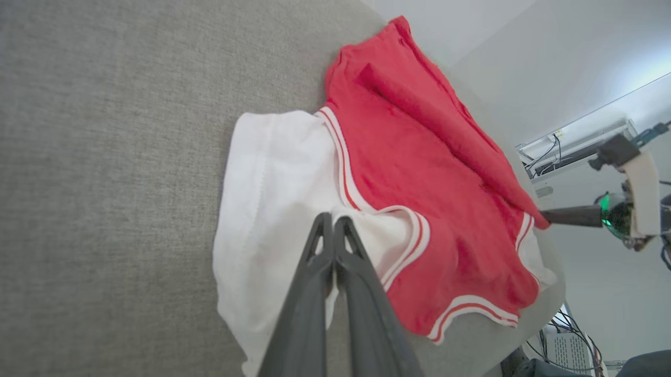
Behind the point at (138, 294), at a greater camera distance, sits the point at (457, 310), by 3.8in.
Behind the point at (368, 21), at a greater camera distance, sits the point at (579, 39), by 17.7in.
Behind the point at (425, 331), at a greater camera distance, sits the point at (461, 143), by 3.6in.
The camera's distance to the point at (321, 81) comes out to 7.6in.
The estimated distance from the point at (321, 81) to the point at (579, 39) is 37.8in.
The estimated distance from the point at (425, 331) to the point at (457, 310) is 1.8in.
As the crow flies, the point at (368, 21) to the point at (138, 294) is 11.6in.
